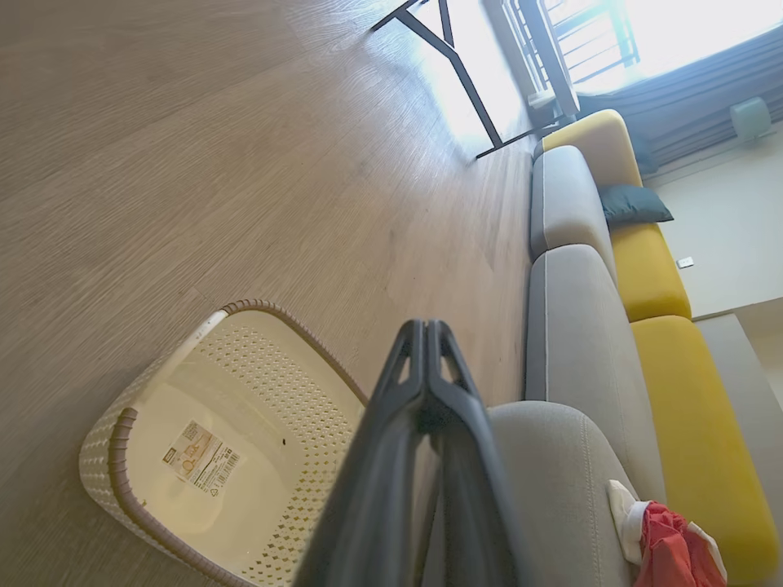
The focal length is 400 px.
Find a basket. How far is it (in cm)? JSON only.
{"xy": [214, 449], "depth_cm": 48.4}
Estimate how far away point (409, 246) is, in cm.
106.1
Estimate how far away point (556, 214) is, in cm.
213.3
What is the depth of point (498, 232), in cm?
175.6
